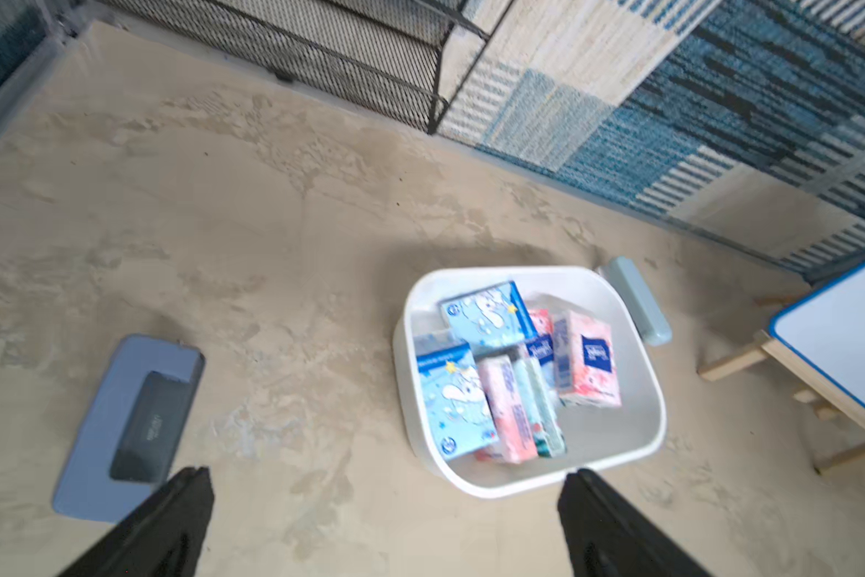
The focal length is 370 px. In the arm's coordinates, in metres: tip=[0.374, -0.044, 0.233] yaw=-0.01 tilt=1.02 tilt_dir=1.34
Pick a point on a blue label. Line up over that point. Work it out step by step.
Blue label: pixel (596, 350)
Going straight down, the gripper lands at: (292, 493)
Offset right in the picture ≈ 0.258 m
Offset up in the picture ≈ 0.110 m
Picture right, in the arm's axes = (cos(yaw), sin(yaw)) = (cos(-0.01), sin(-0.01)) = (1.000, -0.010)
Picture up, in the arm's axes = (-sin(yaw), cos(yaw)) = (0.010, 1.000)
Move = offset right × picture right + offset up × picture up = 0.258 × (1.000, -0.010) + 0.110 × (0.010, 1.000) = (0.259, 0.107) m
Target = tip + move = (0.374, -0.044) + (0.259, 0.107) = (0.633, 0.063) m
Distance to move = √(0.259² + 0.107²) = 0.280 m
Lined up already (within 0.02 m)? 0.280 ≥ 0.02, so no
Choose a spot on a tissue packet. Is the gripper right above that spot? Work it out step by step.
Tissue packet: pixel (456, 403)
Going straight down, the gripper lands at: (292, 493)
Offset right in the picture ≈ 0.107 m
Offset up in the picture ≈ 0.055 m
Picture right, in the arm's axes = (cos(yaw), sin(yaw)) = (cos(-0.01), sin(-0.01)) = (1.000, -0.010)
Picture up, in the arm's axes = (-sin(yaw), cos(yaw)) = (0.010, 1.000)
Move = offset right × picture right + offset up × picture up = 0.107 × (1.000, -0.010) + 0.055 × (0.010, 1.000) = (0.108, 0.054) m
Target = tip + move = (0.374, -0.044) + (0.108, 0.054) = (0.482, 0.010) m
Distance to move = √(0.108² + 0.054²) = 0.121 m
Lined up (within 0.02 m)? 0.121 ≥ 0.02, so no
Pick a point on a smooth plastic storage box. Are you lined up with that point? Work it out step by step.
Smooth plastic storage box: pixel (611, 436)
Going straight down, the gripper lands at: (292, 493)
Offset right in the picture ≈ 0.275 m
Offset up in the picture ≈ 0.043 m
Picture right, in the arm's axes = (cos(yaw), sin(yaw)) = (cos(-0.01), sin(-0.01)) = (1.000, -0.010)
Picture up, in the arm's axes = (-sin(yaw), cos(yaw)) = (0.010, 1.000)
Move = offset right × picture right + offset up × picture up = 0.275 × (1.000, -0.010) + 0.043 × (0.010, 1.000) = (0.275, 0.040) m
Target = tip + move = (0.374, -0.044) + (0.275, 0.040) = (0.649, -0.004) m
Distance to move = √(0.275² + 0.040²) = 0.278 m
Lined up (within 0.02 m)? 0.278 ≥ 0.02, so no
